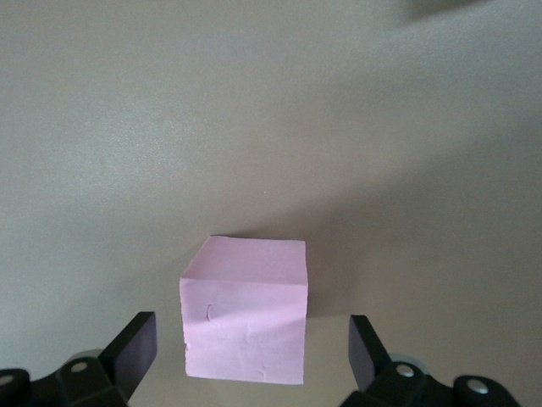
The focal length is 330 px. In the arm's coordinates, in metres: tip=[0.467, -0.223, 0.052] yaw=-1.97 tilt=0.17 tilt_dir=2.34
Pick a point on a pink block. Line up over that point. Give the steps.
Pink block: pixel (244, 309)
Where the gripper would land: (253, 331)
Error right in the image ≈ -0.005 m
Error up in the image ≈ 0.013 m
Image right, in the arm's axes = (cos(yaw), sin(yaw)) = (cos(-1.97), sin(-1.97)) = (-0.389, -0.921)
Image up, in the arm's axes = (-sin(yaw), cos(yaw)) = (0.921, -0.389)
Move = error right × image right + error up × image up = -0.005 × (-0.389, -0.921) + 0.013 × (0.921, -0.389) = (0.014, 0.000) m
Target = tip + move = (0.467, -0.223) + (0.014, 0.000) = (0.481, -0.223) m
Distance to move = √(0.014² + 0.000²) = 0.014 m
Lined up to begin with (within 0.02 m)? 0.014 < 0.02, so yes
